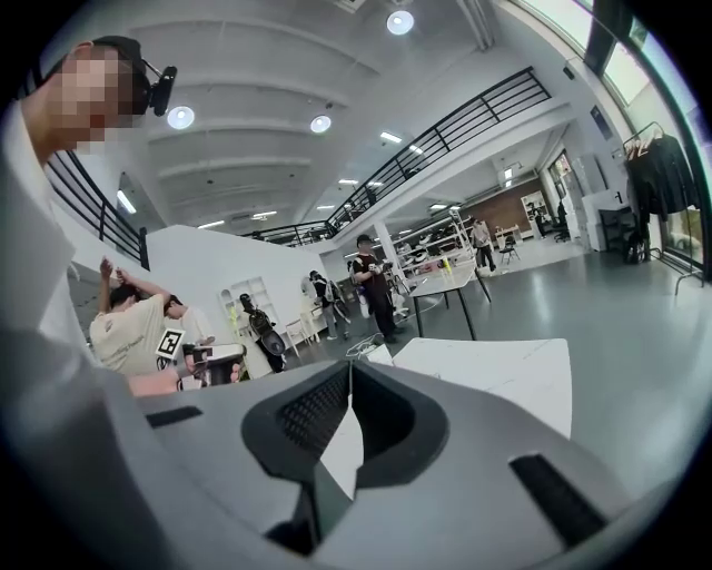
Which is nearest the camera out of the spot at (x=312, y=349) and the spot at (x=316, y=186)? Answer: spot at (x=312, y=349)
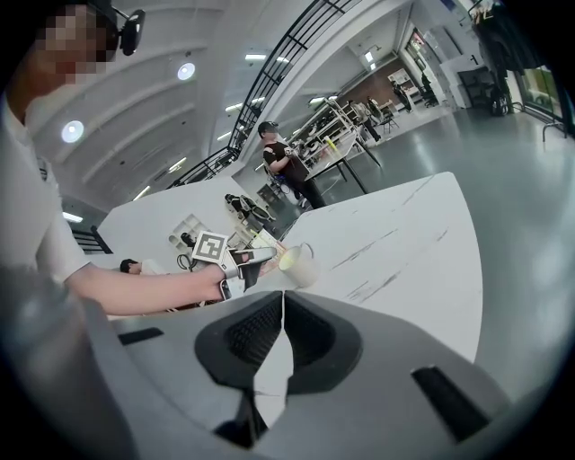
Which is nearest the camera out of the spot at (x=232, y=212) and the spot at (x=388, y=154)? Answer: spot at (x=388, y=154)
